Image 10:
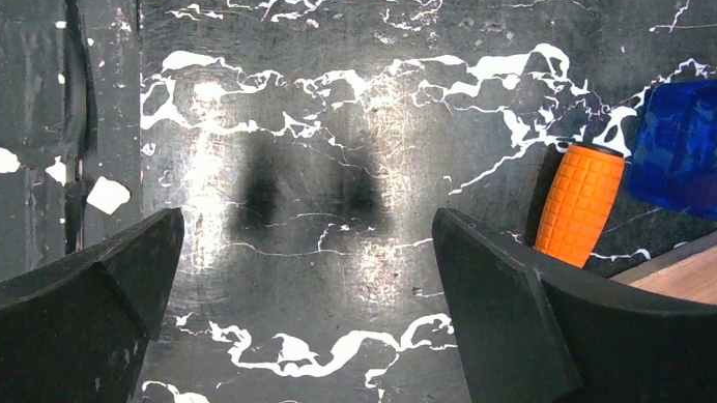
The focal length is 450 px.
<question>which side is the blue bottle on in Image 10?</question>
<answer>right</answer>
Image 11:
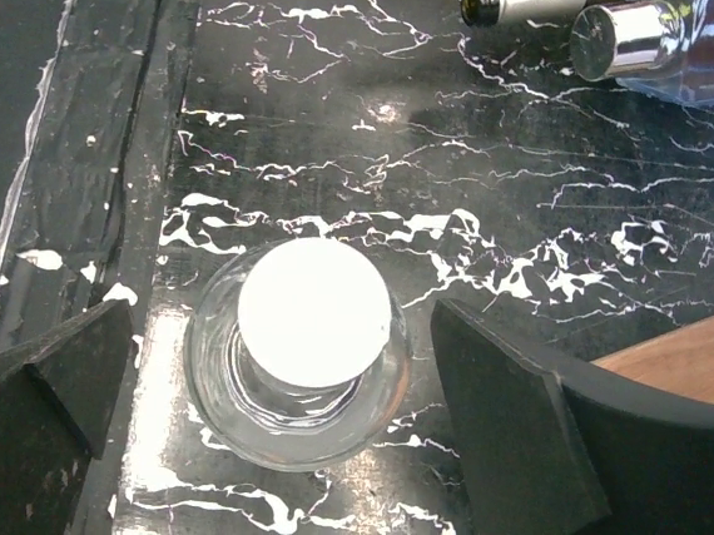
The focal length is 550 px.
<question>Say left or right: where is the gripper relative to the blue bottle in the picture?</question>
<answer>left</answer>
